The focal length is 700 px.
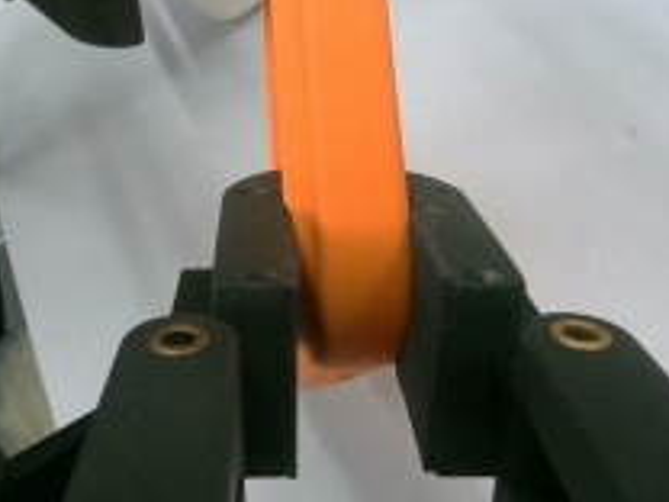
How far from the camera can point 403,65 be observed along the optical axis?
28.8cm

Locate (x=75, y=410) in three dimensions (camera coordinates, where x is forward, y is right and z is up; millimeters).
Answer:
(291, -110, -68)

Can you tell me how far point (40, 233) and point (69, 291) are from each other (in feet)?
0.14

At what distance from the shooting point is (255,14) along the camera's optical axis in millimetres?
334

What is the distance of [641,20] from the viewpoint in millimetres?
251

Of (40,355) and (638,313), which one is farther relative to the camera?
(40,355)

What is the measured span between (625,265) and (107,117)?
10.07 inches

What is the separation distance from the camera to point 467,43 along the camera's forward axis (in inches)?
10.97

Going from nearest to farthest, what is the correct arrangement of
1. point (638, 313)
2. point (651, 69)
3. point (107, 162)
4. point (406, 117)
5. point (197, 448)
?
point (197, 448) < point (638, 313) < point (651, 69) < point (406, 117) < point (107, 162)

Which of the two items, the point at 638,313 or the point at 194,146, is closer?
the point at 638,313

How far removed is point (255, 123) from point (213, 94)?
0.109 ft

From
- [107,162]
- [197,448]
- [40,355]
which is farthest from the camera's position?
[107,162]

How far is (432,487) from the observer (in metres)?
0.22

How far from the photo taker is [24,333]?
40.0 cm

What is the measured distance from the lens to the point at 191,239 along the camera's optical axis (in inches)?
11.83

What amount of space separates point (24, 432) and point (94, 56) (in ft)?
0.67

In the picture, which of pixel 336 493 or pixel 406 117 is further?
pixel 406 117

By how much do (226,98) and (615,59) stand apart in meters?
0.17

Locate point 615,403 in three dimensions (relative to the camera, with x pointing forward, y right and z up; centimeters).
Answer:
(6.6, 2.6, -1.4)

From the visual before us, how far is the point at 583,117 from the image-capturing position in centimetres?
24.6

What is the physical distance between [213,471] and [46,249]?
12.24 inches

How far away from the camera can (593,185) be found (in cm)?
23.6

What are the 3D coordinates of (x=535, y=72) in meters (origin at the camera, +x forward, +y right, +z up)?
(0.261, 0.073, 0.065)
